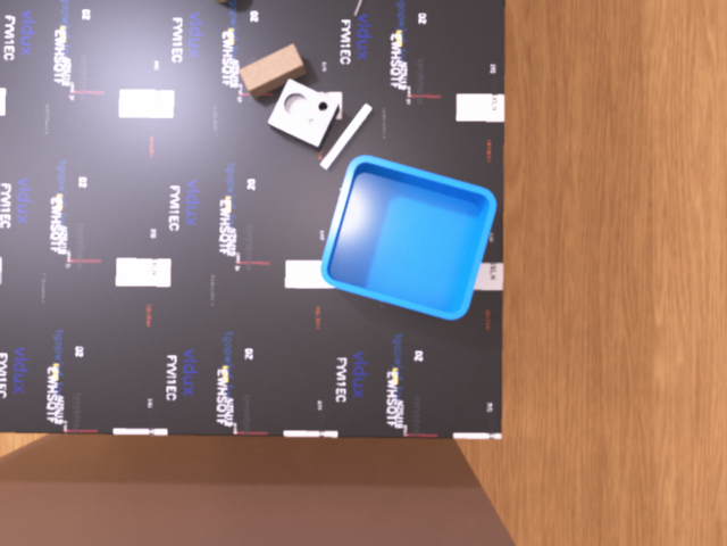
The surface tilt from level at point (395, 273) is 0 deg.
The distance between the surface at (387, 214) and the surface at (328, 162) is 10 centimetres.
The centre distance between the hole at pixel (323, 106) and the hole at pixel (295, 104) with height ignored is 3 centimetres.
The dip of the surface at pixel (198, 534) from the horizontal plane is 90 deg.
